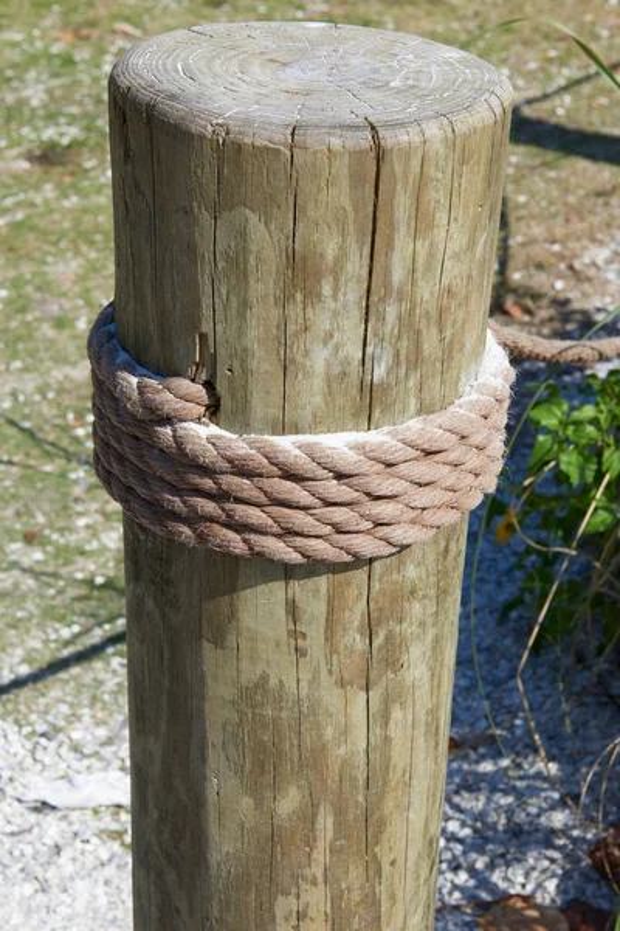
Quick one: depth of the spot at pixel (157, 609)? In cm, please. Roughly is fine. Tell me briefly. It's roughly 124 cm from the lens.
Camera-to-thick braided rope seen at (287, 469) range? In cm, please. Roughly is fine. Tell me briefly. Close to 113 cm.
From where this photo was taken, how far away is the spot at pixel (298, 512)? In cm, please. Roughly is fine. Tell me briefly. It's 114 cm away.
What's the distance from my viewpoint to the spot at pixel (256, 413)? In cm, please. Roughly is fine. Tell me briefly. Estimated at 114 cm.
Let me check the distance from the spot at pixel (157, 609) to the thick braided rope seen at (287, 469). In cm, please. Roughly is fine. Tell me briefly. Straight line: 17 cm.
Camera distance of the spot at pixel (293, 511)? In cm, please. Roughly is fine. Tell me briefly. It's about 114 cm away.
